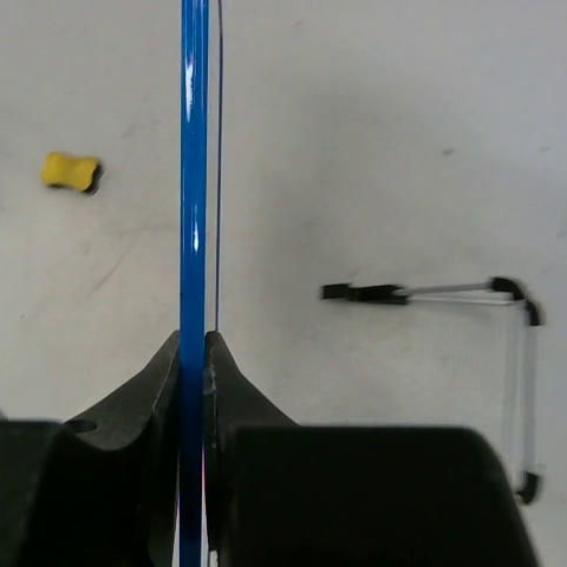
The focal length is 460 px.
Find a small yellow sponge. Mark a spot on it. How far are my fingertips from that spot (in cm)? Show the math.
Where the fingertips would meet: at (196, 341), depth ≈ 14.9 cm
Small yellow sponge: at (65, 170), depth ≈ 52.5 cm
Ahead = object depth - fingertip depth = 52.5 - 14.9 = 37.6 cm
Right of the fingertips ≈ -16.6 cm
Down from the fingertips ≈ -15.3 cm
Distance = √(ahead² + right² + down²) = √(37.6² + (-16.6)² + (-15.3)²) = 43.9 cm
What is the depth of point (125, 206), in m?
0.512
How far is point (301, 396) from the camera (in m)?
0.417
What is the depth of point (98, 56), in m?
0.561
